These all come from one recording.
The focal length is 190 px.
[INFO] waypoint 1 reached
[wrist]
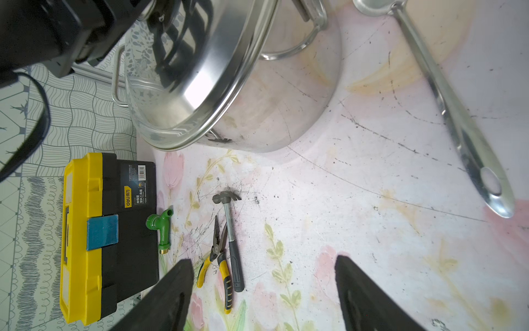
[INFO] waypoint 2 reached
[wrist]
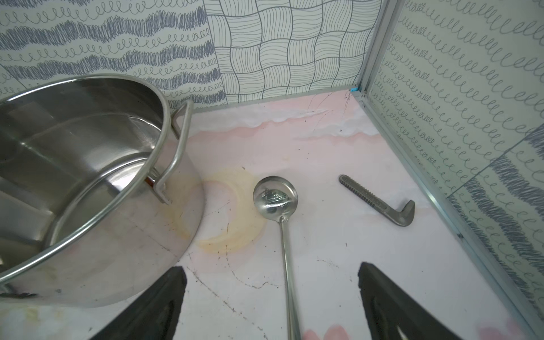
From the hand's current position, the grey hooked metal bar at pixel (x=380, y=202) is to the right.
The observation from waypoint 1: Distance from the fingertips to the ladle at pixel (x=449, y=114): 22.8 cm.
